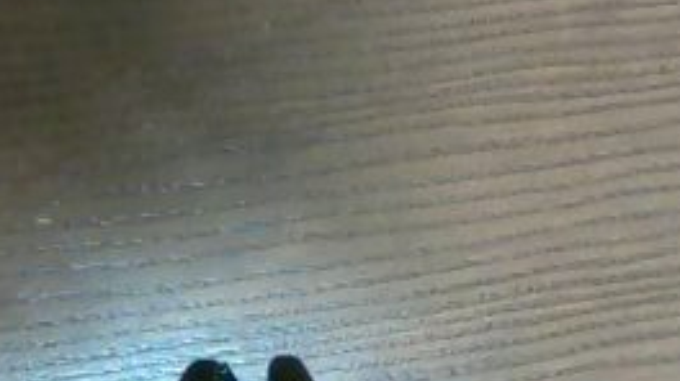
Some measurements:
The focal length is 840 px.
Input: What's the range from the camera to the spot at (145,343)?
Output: 6.5 inches.
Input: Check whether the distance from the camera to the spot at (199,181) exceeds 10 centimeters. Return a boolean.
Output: True
